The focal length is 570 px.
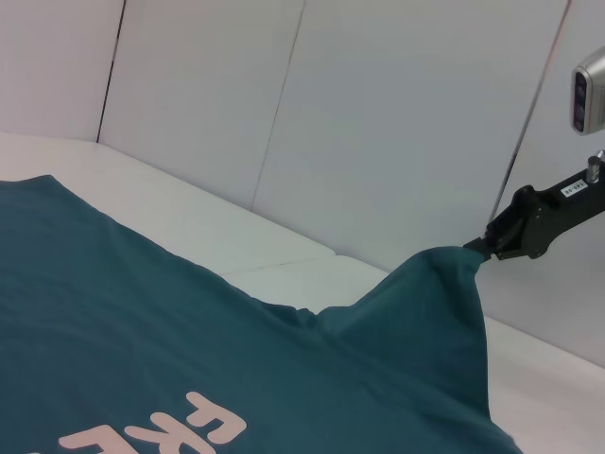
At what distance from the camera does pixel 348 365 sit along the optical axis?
0.487 metres

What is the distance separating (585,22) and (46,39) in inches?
33.16

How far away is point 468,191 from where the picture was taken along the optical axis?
2.620 feet

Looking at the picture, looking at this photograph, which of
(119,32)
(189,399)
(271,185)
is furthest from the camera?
(119,32)

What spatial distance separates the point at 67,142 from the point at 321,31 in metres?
0.514

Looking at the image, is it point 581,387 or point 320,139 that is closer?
point 581,387

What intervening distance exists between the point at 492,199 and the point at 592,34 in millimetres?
232

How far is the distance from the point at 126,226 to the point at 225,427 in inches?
14.88

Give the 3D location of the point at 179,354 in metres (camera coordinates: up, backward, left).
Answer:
(-0.093, -0.437, 0.089)

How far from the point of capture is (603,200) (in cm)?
57.2

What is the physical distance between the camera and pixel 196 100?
1.041 meters

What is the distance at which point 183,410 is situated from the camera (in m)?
0.368

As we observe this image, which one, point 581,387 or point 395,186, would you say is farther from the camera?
point 395,186

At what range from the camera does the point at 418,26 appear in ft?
2.716

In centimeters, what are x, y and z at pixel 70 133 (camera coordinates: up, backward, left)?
(18.5, -110.9, 43.2)

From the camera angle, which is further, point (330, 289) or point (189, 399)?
point (330, 289)

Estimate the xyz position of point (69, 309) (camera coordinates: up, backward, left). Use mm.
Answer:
(-62, -457, 179)

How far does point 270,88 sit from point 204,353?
0.612 metres

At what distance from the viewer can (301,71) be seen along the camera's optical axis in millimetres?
930

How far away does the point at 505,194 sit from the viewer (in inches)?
30.47

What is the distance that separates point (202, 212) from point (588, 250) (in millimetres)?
535

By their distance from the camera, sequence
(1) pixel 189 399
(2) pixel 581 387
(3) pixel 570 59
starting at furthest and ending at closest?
(3) pixel 570 59 → (2) pixel 581 387 → (1) pixel 189 399

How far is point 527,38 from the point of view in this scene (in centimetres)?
75.2
